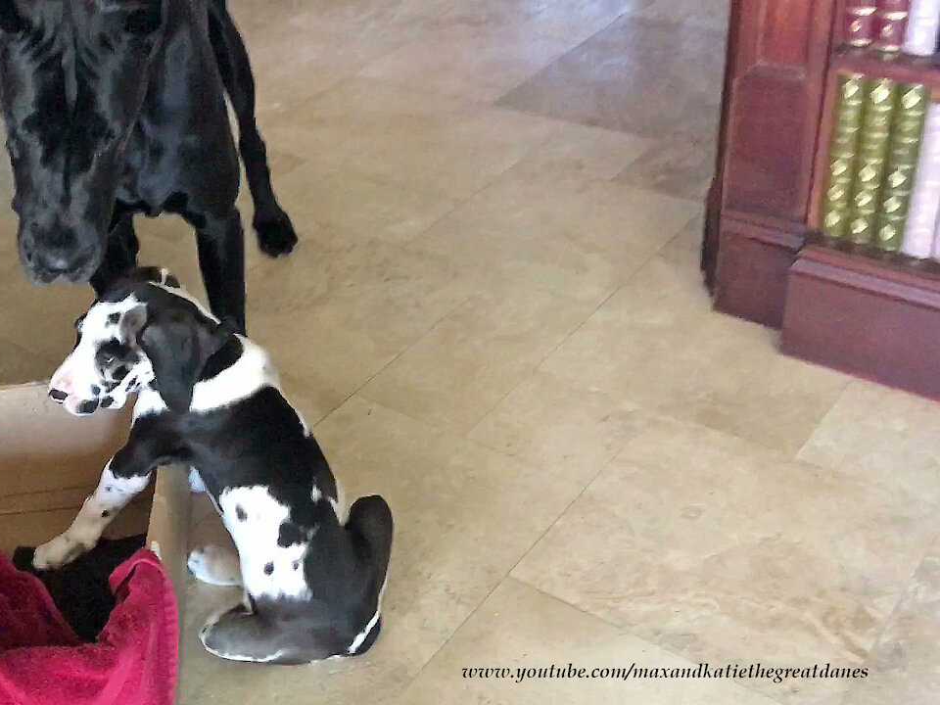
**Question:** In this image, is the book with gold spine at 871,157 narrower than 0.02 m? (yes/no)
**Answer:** No.

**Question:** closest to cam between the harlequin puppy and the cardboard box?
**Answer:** The harlequin puppy.

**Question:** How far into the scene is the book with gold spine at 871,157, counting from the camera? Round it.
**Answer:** 2.3 m.

